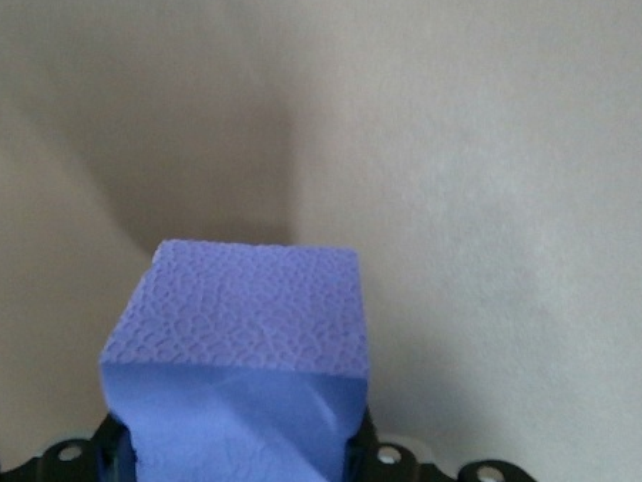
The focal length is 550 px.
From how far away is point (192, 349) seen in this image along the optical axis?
0.391 feet

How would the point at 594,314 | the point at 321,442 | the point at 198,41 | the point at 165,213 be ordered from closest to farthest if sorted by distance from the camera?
the point at 321,442, the point at 198,41, the point at 165,213, the point at 594,314

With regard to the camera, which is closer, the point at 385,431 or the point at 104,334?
the point at 104,334

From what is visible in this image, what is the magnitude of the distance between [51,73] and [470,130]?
15.8cm

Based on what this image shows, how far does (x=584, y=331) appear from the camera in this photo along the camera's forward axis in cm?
25.1

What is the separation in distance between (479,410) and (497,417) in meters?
0.010

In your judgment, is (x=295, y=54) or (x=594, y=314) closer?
(x=295, y=54)

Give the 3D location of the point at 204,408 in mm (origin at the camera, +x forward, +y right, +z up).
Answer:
(121, -26, -37)

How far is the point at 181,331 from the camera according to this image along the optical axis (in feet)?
0.407

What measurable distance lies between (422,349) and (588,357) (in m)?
0.074

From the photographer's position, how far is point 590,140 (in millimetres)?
212

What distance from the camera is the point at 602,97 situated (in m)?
0.205

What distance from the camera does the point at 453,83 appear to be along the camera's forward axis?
0.202 metres

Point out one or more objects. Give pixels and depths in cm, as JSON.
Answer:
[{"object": "purple cube", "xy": [241, 395], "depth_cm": 11.9}]

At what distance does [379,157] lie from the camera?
214 mm

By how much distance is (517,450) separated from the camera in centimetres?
28.3

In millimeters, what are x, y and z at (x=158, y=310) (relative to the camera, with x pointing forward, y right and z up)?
(130, -39, -17)
